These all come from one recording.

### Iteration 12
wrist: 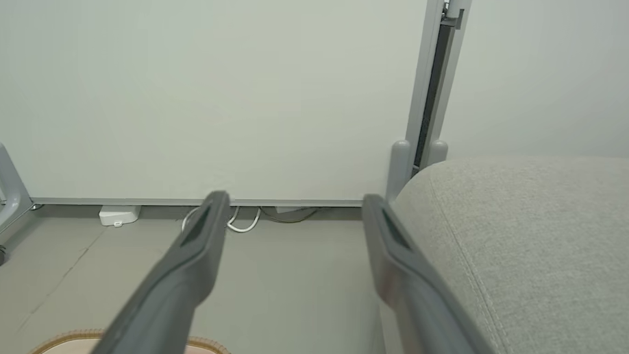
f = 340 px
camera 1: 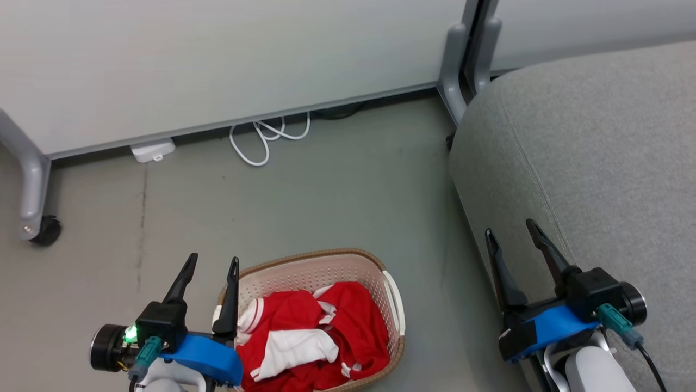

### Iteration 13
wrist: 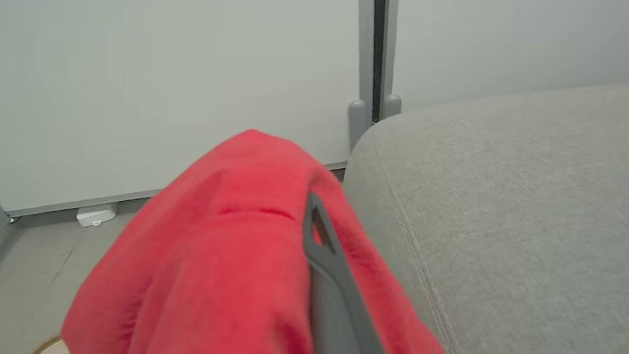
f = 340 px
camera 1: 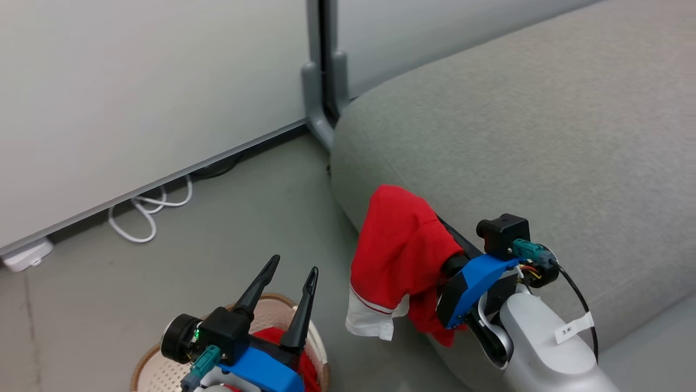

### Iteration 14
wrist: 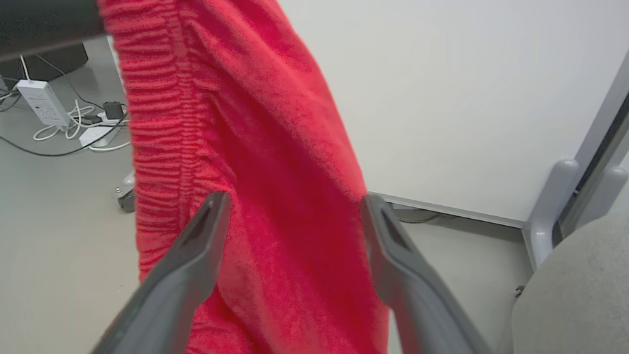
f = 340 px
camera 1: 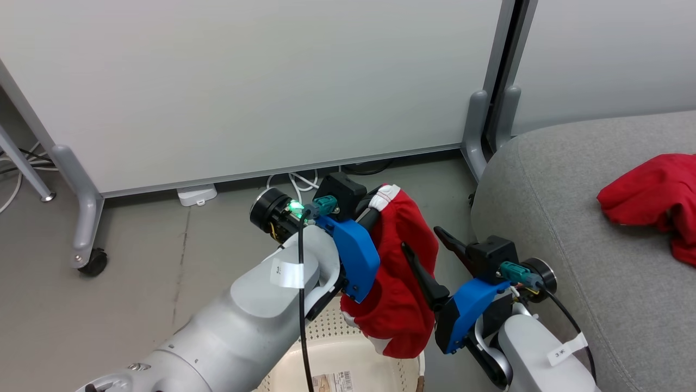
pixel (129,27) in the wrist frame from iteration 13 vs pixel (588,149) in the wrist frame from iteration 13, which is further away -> Pixel (129,27) in the wrist frame from iteration 13
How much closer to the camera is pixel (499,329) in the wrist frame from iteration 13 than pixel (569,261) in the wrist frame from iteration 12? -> 2.1 inches
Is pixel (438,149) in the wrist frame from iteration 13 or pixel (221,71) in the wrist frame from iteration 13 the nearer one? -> Pixel (438,149) in the wrist frame from iteration 13
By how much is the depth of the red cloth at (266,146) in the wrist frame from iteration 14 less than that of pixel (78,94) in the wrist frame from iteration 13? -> 21.5 inches
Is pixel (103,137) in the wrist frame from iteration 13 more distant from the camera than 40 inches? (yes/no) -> No
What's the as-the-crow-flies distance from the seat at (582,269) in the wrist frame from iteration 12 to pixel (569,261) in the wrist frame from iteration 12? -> 0.4 inches
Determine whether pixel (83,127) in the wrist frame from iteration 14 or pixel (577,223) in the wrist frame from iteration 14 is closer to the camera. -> Pixel (577,223) in the wrist frame from iteration 14
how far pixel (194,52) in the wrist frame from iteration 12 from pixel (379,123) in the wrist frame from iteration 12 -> 15.6 inches
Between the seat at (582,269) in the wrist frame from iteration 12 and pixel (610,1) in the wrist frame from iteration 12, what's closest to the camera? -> The seat at (582,269) in the wrist frame from iteration 12
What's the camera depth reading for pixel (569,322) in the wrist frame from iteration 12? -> 8.8 inches
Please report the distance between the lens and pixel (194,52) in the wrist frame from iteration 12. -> 24.9 inches
